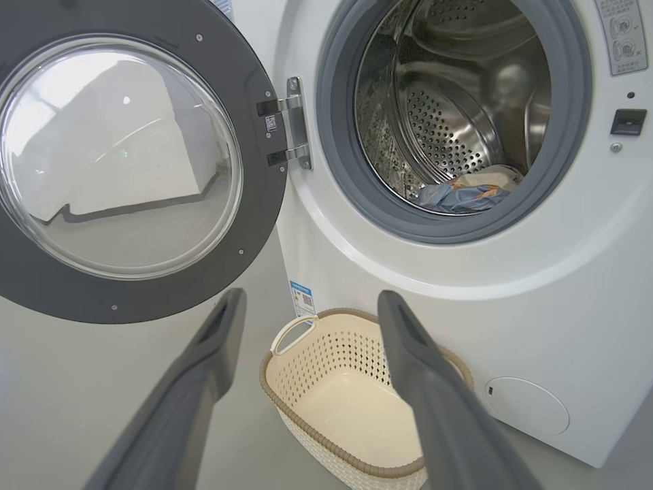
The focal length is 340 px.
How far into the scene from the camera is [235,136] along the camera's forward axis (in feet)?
1.45

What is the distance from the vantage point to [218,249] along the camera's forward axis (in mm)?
488

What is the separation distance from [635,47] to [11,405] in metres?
1.06

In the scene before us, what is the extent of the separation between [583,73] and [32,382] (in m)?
1.04

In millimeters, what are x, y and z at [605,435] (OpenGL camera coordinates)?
(320, -219, -390)

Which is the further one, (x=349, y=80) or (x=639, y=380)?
(x=349, y=80)

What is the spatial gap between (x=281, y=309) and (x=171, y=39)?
1.980 feet

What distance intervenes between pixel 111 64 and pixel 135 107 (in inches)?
1.83

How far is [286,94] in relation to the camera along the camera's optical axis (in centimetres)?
49.3

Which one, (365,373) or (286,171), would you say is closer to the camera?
(286,171)

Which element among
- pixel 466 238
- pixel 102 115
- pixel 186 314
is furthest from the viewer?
pixel 186 314

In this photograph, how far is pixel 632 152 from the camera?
0.29 m

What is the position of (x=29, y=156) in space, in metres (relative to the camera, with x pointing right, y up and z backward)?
(-0.305, 0.091, -0.312)

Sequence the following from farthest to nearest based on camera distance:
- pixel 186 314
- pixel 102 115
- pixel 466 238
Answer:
pixel 186 314 > pixel 466 238 > pixel 102 115

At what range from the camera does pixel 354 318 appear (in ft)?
1.93

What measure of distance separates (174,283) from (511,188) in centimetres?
50.1

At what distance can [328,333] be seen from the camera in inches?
23.62

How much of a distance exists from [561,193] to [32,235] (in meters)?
0.57

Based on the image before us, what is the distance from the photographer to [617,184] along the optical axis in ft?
0.99

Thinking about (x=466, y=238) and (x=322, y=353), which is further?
(x=322, y=353)

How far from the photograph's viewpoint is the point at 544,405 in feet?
1.41

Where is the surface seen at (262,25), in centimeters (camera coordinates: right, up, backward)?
(-8.8, 30.3, -44.7)

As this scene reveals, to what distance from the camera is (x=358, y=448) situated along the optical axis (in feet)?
1.65
